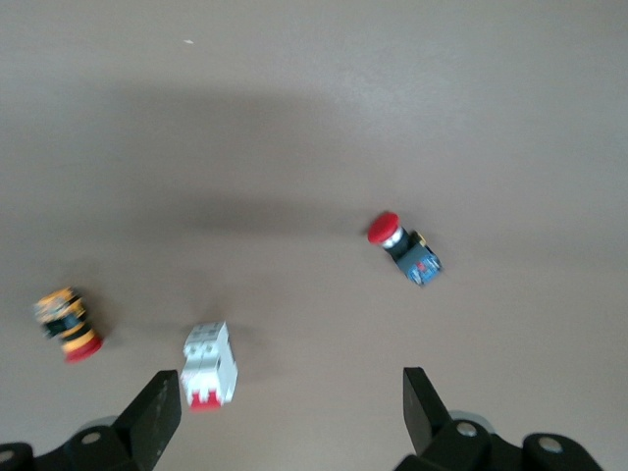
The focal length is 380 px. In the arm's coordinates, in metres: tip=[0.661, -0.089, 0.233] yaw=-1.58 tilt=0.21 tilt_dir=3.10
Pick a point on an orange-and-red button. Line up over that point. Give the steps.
Orange-and-red button: pixel (67, 324)
Spot straight below the gripper: (304, 219)
Offset right in the picture ≈ -0.253 m
Offset up in the picture ≈ -0.103 m
Picture right, in the arm's axes = (cos(yaw), sin(yaw)) = (cos(-1.58), sin(-1.58)) = (-0.009, -1.000)
Picture up, in the arm's axes = (-sin(yaw), cos(yaw)) = (1.000, -0.009)
Move = offset right × picture right + offset up × picture up = -0.253 × (-0.009, -1.000) + (-0.103) × (1.000, -0.009) = (-0.101, 0.254) m
Target = tip + move = (0.661, -0.089) + (-0.101, 0.254) = (0.560, 0.165) m
Length of the move = √((-0.101)² + 0.254²) = 0.273 m
Already lined up (within 0.02 m)? 0.273 ≥ 0.02, so no
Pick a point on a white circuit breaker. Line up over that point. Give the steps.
White circuit breaker: pixel (208, 365)
Spot straight below the gripper: (304, 219)
Offset right in the picture ≈ -0.100 m
Offset up in the picture ≈ -0.138 m
Picture right, in the arm's axes = (cos(yaw), sin(yaw)) = (cos(-1.58), sin(-1.58)) = (-0.009, -1.000)
Picture up, in the arm's axes = (-sin(yaw), cos(yaw)) = (1.000, -0.009)
Move = offset right × picture right + offset up × picture up = -0.100 × (-0.009, -1.000) + (-0.138) × (1.000, -0.009) = (-0.137, 0.101) m
Target = tip + move = (0.661, -0.089) + (-0.137, 0.101) = (0.524, 0.012) m
Length of the move = √((-0.137)² + 0.101²) = 0.170 m
Already lined up (within 0.02 m)? 0.170 ≥ 0.02, so no
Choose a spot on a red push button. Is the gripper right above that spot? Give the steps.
Red push button: pixel (404, 249)
Spot straight below the gripper: (304, 219)
Offset right in the picture ≈ 0.100 m
Offset up in the picture ≈ -0.025 m
Picture right, in the arm's axes = (cos(yaw), sin(yaw)) = (cos(-1.58), sin(-1.58)) = (-0.009, -1.000)
Picture up, in the arm's axes = (-sin(yaw), cos(yaw)) = (1.000, -0.009)
Move = offset right × picture right + offset up × picture up = 0.100 × (-0.009, -1.000) + (-0.025) × (1.000, -0.009) = (-0.026, -0.100) m
Target = tip + move = (0.661, -0.089) + (-0.026, -0.100) = (0.635, -0.189) m
Length of the move = √((-0.026)² + (-0.100)²) = 0.103 m
Lined up (within 0.02 m)? 0.103 ≥ 0.02, so no
